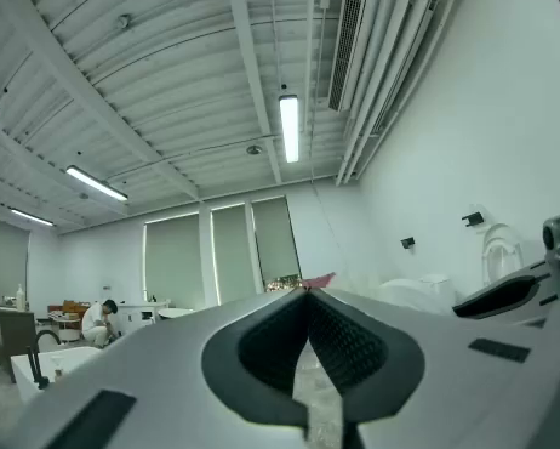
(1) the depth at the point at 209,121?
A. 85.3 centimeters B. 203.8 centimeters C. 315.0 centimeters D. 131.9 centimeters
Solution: B
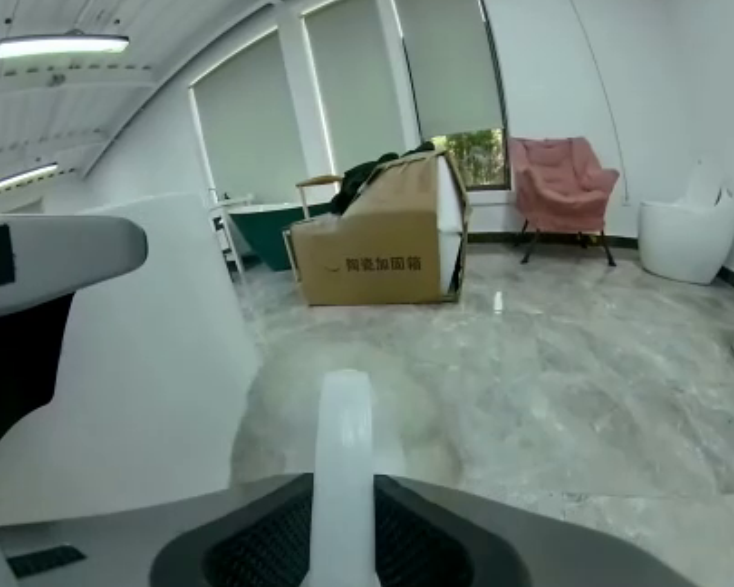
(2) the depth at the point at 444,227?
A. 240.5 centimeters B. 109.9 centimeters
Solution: B
